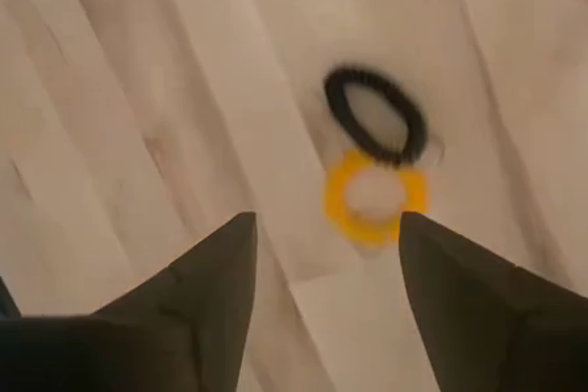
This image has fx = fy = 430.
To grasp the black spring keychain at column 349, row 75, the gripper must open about 3.4 centimetres.
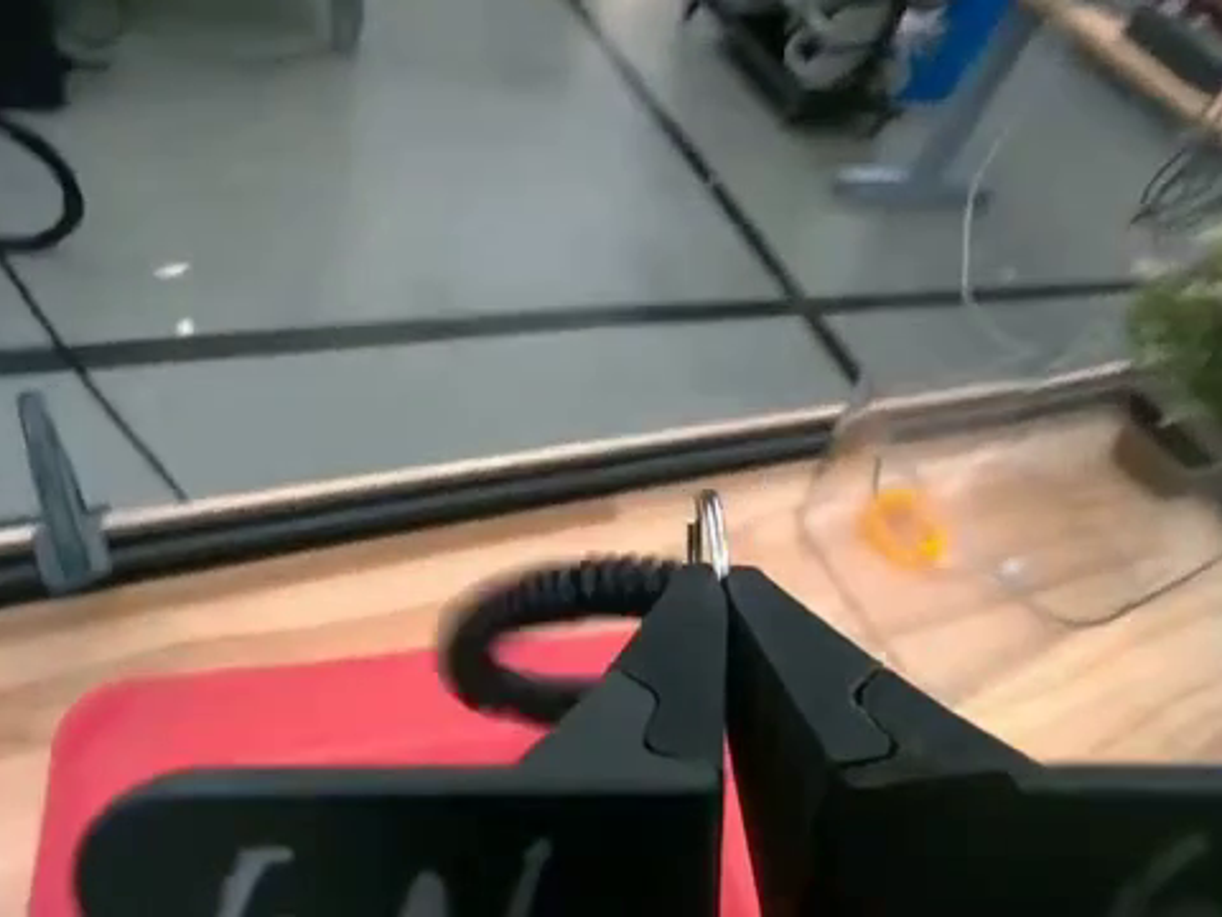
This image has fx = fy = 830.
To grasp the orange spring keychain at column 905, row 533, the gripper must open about 5.5 centimetres.
